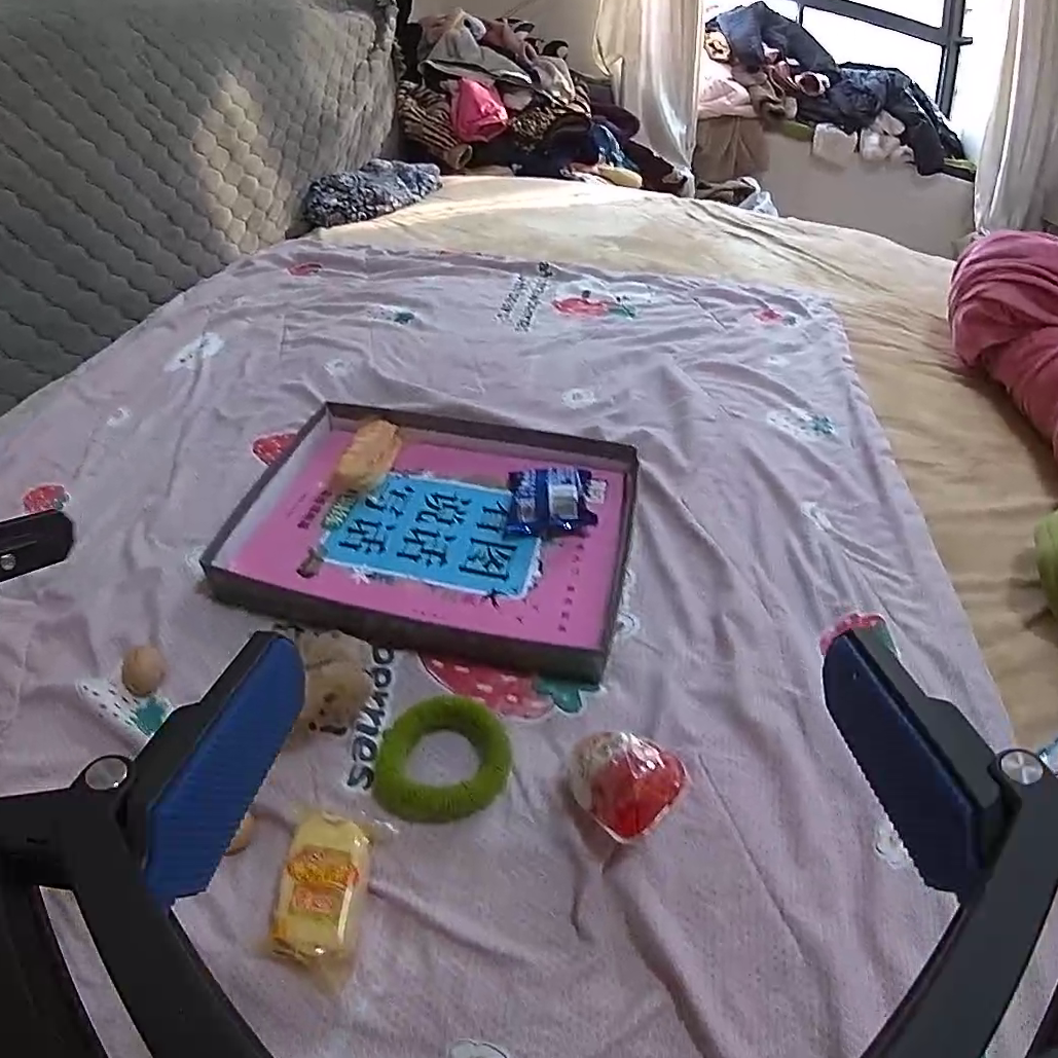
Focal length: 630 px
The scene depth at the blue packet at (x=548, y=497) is fifty centimetres.
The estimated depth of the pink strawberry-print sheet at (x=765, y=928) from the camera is twenty-four centimetres.
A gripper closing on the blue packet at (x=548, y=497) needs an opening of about six centimetres.
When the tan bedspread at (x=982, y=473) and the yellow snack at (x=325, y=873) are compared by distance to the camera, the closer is the yellow snack.
